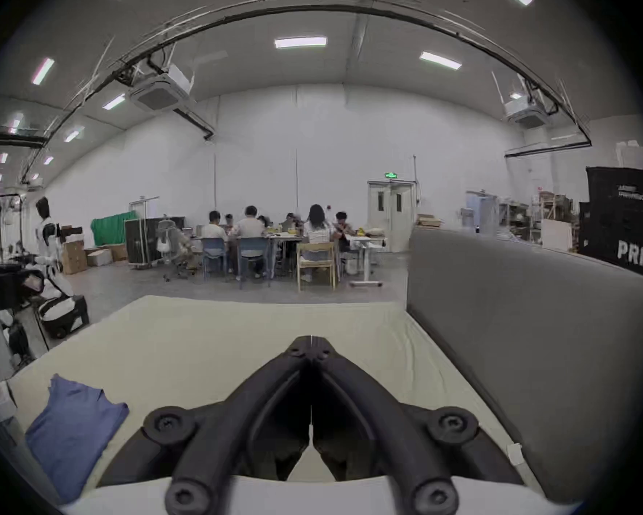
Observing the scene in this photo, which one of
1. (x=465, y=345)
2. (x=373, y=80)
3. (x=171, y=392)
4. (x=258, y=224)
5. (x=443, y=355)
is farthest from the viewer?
(x=373, y=80)

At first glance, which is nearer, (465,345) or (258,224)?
(465,345)

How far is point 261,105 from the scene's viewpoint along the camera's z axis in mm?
5194

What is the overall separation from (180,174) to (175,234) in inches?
154.76

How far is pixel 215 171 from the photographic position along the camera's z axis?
555.7cm

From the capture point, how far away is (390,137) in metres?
5.54

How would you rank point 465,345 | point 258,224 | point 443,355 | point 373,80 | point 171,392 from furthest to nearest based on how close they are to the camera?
point 373,80
point 258,224
point 443,355
point 465,345
point 171,392

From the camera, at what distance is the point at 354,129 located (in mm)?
5470

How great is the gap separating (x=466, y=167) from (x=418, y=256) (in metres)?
7.33

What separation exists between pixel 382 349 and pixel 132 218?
8.94 metres

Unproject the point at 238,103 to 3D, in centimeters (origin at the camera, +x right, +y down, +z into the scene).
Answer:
(-261.3, -497.3, 512.6)

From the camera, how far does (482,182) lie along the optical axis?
19.266 ft

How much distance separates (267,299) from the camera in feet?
8.82

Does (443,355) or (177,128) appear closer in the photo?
(443,355)

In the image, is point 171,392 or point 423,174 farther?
point 423,174

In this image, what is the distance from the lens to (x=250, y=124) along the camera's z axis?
5.31 metres

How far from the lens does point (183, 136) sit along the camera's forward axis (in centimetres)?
522.2

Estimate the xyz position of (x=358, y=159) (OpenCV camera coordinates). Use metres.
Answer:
(1.121, -2.888, 5.667)

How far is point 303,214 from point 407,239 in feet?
11.09

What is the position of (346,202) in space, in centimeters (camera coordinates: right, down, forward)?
(74.8, -161.9, 590.5)

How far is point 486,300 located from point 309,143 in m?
6.16

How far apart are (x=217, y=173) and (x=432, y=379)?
22.544 ft

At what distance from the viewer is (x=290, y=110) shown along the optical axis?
5279mm
